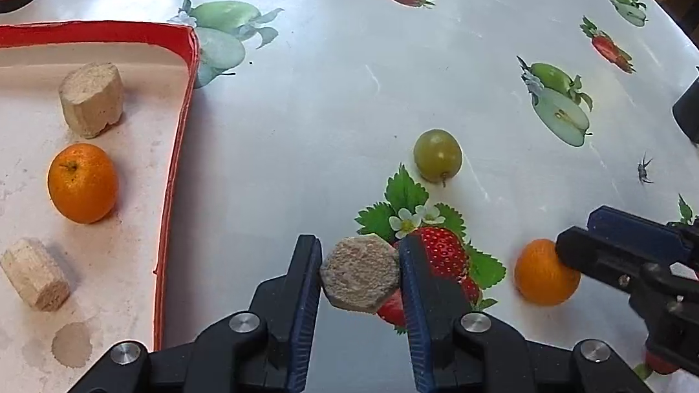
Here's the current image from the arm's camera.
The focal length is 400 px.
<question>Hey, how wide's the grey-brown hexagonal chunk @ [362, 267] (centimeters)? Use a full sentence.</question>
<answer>Width-wise, the grey-brown hexagonal chunk @ [362, 267] comes in at 2.4 cm.</answer>
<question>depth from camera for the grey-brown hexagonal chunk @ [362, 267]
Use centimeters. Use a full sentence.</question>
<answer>The estimated depth of the grey-brown hexagonal chunk @ [362, 267] from the camera is 11.2 cm.</answer>
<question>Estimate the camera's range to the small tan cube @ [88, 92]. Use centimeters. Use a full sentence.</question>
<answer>Relative to the camera, the small tan cube @ [88, 92] sits at a depth of 16.1 cm.</answer>
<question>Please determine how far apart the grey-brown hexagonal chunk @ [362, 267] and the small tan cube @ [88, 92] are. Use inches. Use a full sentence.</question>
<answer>The straight-line distance between the grey-brown hexagonal chunk @ [362, 267] and the small tan cube @ [88, 92] is 6.1 in.</answer>
